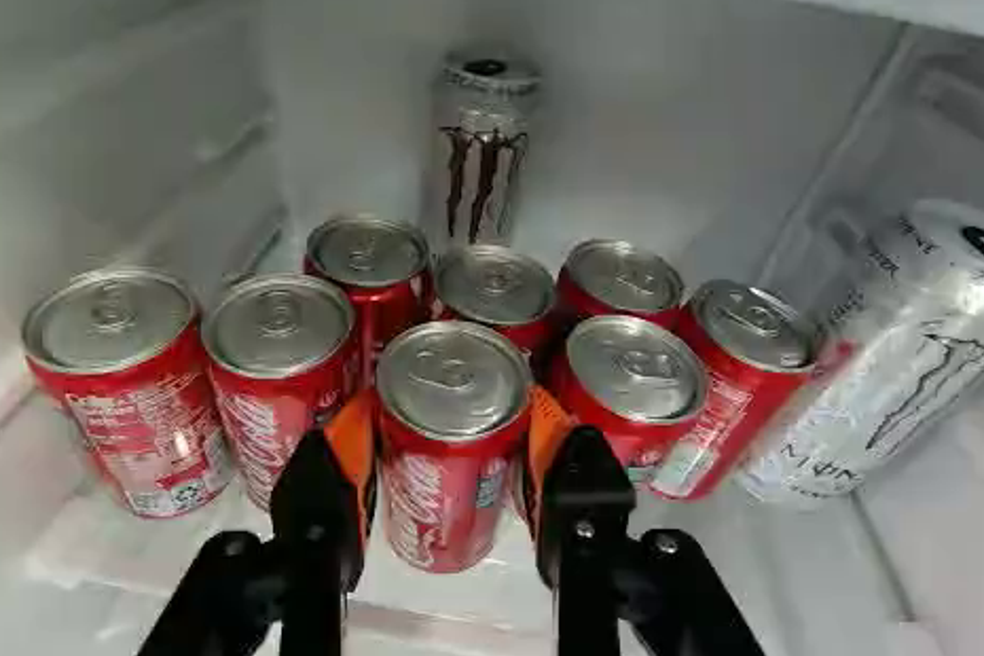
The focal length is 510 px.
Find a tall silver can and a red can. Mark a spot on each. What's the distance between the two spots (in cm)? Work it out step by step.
Tall silver can: pixel (944, 293), depth ≈ 17.8 cm
Red can: pixel (113, 341), depth ≈ 16.9 cm
Offset in the image plane ≈ 29.1 cm
Depth offset = 17.8 − 16.9 = 0.9 cm
Straight-line distance = √(offset in the image plane² + depth offset²) = √(29.1² + 0.9²) = 29.1 cm
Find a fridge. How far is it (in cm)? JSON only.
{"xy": [60, 41], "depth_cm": 17.6}
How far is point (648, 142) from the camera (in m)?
0.33
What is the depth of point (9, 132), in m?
0.16
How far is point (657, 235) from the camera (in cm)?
37.1
